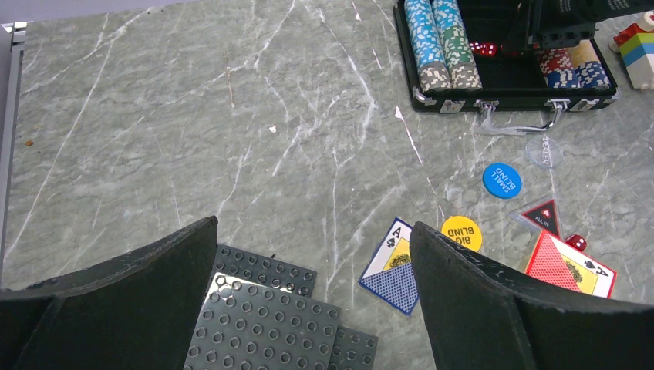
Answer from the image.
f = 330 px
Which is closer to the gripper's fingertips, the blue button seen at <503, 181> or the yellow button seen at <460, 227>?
the yellow button
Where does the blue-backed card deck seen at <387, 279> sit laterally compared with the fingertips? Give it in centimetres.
7.2 cm right
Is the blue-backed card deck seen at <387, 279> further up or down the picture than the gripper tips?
down
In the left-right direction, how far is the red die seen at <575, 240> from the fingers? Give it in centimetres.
30.4 cm right
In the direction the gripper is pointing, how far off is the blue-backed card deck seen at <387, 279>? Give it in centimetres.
7.0 cm
